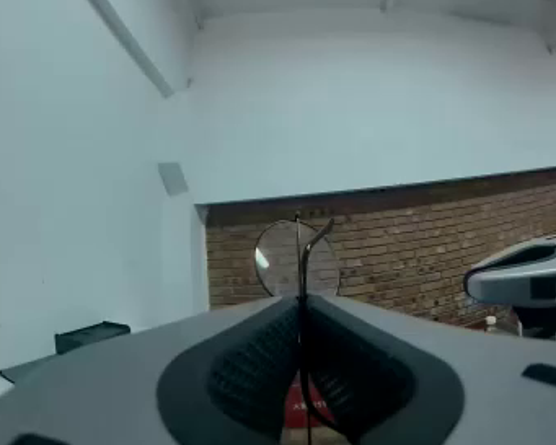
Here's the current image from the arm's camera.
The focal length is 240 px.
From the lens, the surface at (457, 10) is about 164.3 centimetres away.
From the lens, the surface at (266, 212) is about 184.1 centimetres away.
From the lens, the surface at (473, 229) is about 168.9 centimetres away.
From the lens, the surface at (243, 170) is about 171.9 centimetres away.
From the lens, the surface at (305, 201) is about 182.0 centimetres away.
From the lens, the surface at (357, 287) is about 173.1 centimetres away.
